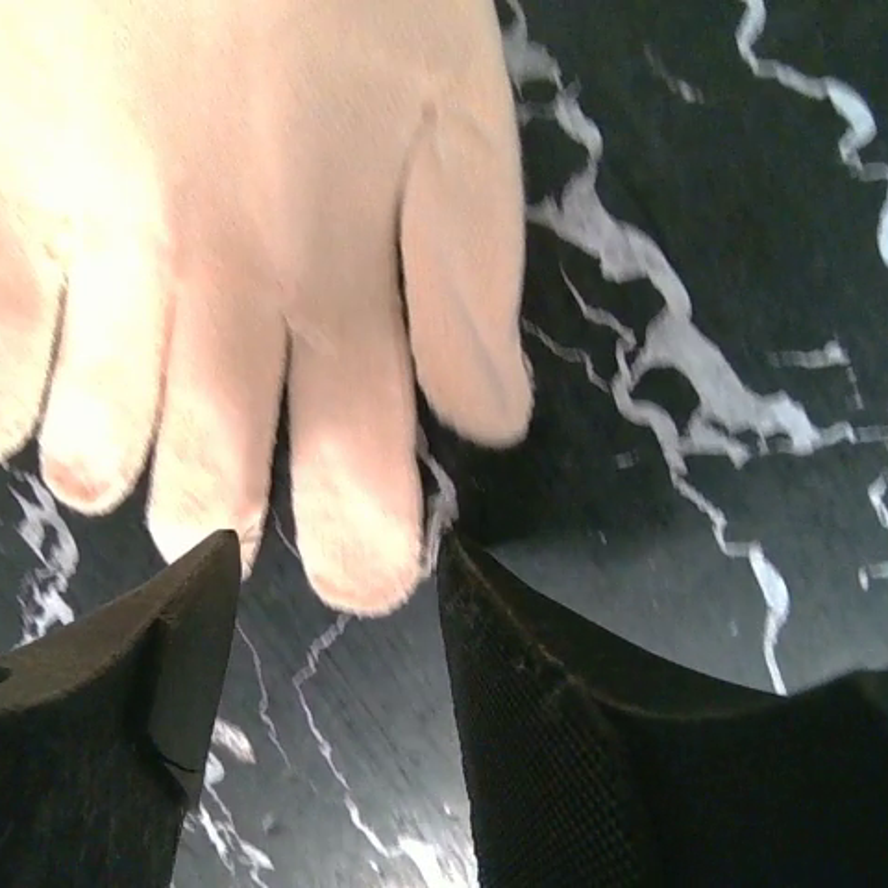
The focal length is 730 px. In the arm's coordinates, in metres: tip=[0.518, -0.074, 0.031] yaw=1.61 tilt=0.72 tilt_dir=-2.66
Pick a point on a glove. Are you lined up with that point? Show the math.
Glove: pixel (221, 241)
Spot straight below the gripper: (351, 536)
Gap right in the image: about -0.026 m
Gap up in the image: about 0.061 m
Image right, in the arm's axes = (cos(yaw), sin(yaw)) = (cos(1.61), sin(1.61)) = (-0.039, 0.999)
Image up, in the arm's axes = (-sin(yaw), cos(yaw)) = (-0.999, -0.039)
Move = gap right * image right + gap up * image up = -0.026 * (-0.039, 0.999) + 0.061 * (-0.999, -0.039) = (-0.060, -0.028) m
Target = tip + move = (0.518, -0.074) + (-0.060, -0.028) = (0.458, -0.102) m
Length of the move = sqrt((-0.060)^2 + (-0.028)^2) = 0.066 m
Lined up (within 0.02 m)? 0.066 >= 0.02, so no
